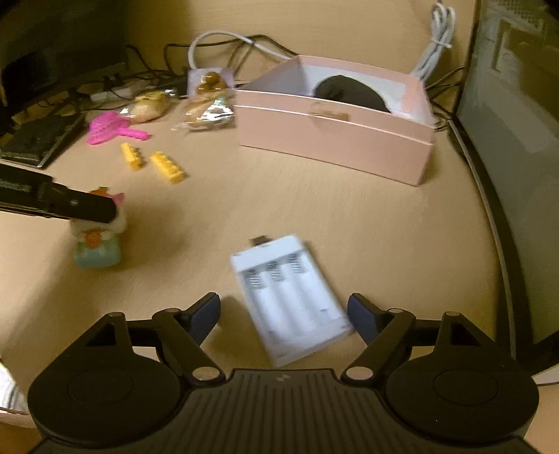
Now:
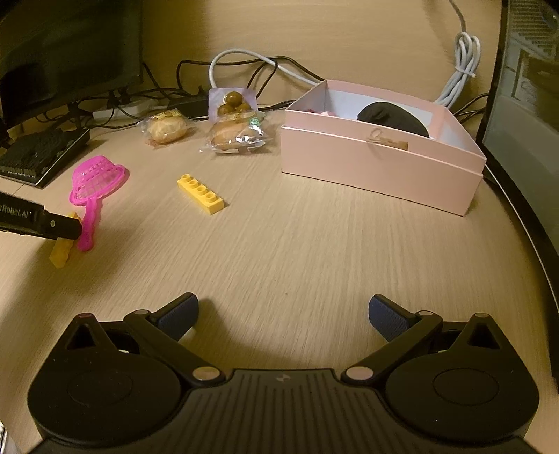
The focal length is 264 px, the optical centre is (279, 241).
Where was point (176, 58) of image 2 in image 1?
[163, 42]
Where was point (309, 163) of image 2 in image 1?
[262, 136]
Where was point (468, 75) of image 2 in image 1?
[443, 46]
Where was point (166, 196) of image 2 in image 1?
[141, 171]
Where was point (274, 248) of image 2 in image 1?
[215, 212]
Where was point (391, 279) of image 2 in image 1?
[314, 241]
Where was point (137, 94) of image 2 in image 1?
[130, 76]
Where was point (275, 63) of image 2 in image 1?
[252, 41]
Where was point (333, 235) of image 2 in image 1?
[269, 200]
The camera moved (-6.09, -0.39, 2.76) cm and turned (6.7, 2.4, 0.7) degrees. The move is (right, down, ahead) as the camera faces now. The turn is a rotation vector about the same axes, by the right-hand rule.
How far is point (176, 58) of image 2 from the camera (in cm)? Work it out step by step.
Match in image 1: (163, 42)
Lens distortion: too large to triangulate
Estimated depth: about 39.6 cm
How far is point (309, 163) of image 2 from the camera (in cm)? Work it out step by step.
Match in image 1: (262, 136)
Lens distortion: too large to triangulate
Estimated depth: about 25.1 cm
